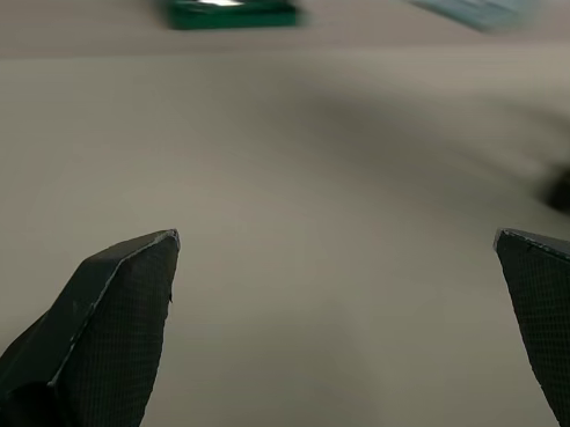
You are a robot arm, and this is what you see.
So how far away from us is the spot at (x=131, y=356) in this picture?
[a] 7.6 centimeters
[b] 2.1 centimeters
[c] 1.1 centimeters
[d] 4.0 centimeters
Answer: a
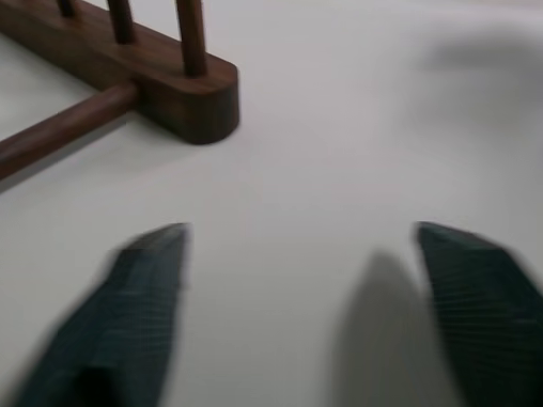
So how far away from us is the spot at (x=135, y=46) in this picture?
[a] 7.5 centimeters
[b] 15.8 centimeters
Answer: b
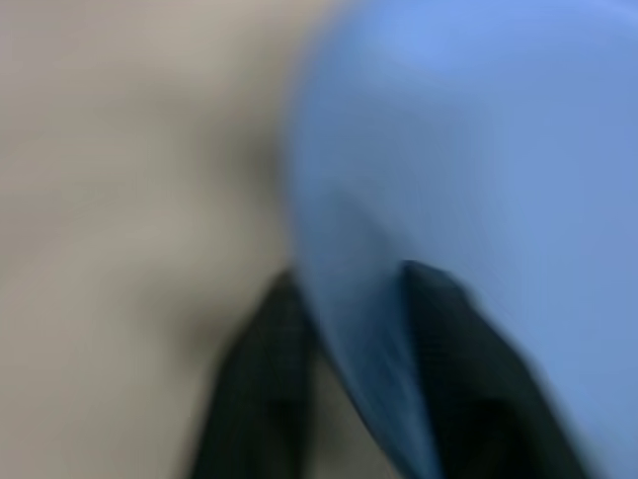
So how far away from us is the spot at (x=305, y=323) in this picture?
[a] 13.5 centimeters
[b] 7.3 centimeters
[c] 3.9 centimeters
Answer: b
